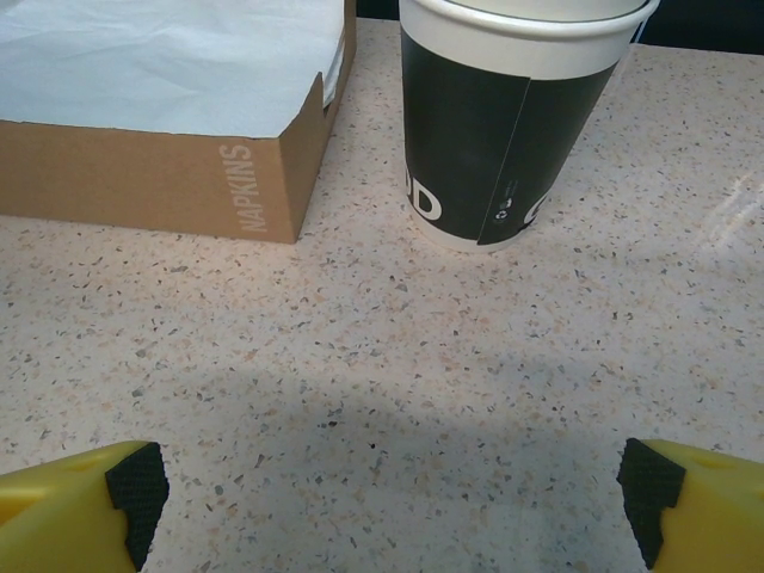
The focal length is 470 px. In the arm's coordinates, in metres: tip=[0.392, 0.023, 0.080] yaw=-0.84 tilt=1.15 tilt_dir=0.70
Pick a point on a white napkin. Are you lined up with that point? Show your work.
White napkin: at (168, 66)
Where the gripper would land if it went straight down: (378, 542)
Error right in the image ≈ -0.110 m
Error up in the image ≈ 0.209 m
Image right, in the arm's axes = (cos(yaw), sin(yaw)) = (cos(-0.84), sin(-0.84)) = (0.667, -0.745)
Image up, in the arm's axes = (-sin(yaw), cos(yaw)) = (0.745, 0.667)
Move = error right · image right + error up · image up = -0.110 · (0.667, -0.745) + 0.209 · (0.745, 0.667) = (0.082, 0.221) m
New position = tip + move = (0.392, 0.023) + (0.082, 0.221) = (0.474, 0.244) m
Length of the move = √(0.082² + 0.221²) = 0.236 m
Lined up (within 0.02 m)? 0.236 ≥ 0.02, so no
